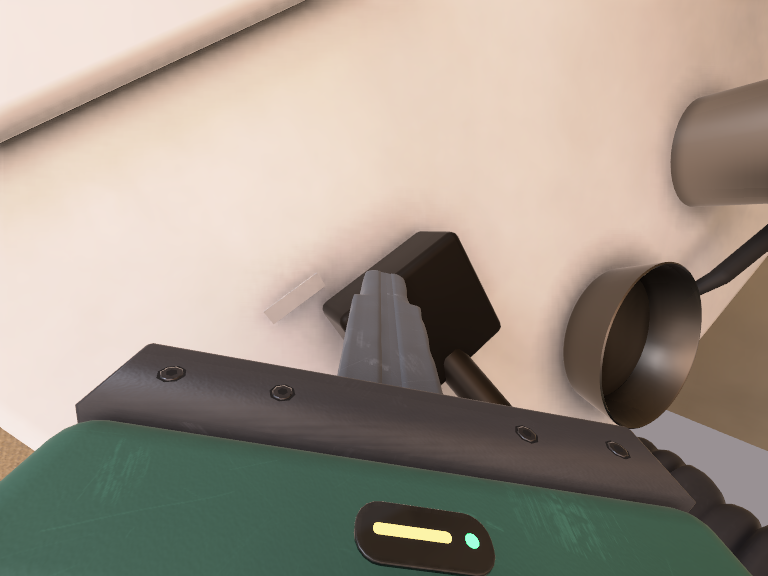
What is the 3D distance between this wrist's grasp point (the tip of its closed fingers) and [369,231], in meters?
0.081

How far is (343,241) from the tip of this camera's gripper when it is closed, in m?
0.075

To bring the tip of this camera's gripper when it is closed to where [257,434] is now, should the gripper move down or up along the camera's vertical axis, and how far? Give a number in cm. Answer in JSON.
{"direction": "down", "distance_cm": 2.2}

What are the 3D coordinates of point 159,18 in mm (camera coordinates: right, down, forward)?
(-110, -132, 167)

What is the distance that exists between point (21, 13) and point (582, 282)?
0.445 metres

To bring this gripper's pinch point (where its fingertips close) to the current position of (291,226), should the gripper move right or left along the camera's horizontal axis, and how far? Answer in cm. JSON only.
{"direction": "left", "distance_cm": 6.0}

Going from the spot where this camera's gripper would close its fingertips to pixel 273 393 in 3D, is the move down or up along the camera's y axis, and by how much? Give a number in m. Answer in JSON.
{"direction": "down", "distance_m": 0.018}

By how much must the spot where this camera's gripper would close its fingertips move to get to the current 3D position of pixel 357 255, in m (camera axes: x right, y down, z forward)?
(-0.018, -0.027, 0.066)

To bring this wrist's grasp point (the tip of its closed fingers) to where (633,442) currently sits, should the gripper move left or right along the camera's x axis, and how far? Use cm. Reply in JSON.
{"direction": "right", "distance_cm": 5.7}

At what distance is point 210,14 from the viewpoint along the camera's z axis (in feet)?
0.577

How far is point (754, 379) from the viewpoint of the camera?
988 millimetres

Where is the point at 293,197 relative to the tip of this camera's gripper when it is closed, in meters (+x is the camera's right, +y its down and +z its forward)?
(-0.058, -0.063, 0.041)

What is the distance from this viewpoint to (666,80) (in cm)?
37.5

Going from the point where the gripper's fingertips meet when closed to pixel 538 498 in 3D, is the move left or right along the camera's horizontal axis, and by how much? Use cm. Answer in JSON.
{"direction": "right", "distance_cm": 2.7}

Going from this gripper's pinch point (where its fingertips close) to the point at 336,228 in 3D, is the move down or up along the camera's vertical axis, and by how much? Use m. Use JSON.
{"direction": "up", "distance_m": 0.045}

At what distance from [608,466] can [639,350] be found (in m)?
0.456

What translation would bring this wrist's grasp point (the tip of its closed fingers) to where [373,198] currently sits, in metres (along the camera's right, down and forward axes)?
(-0.006, -0.068, 0.065)

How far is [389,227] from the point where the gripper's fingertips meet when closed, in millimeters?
89

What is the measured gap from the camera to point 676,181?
40.6 cm

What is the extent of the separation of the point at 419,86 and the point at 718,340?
125.1 centimetres
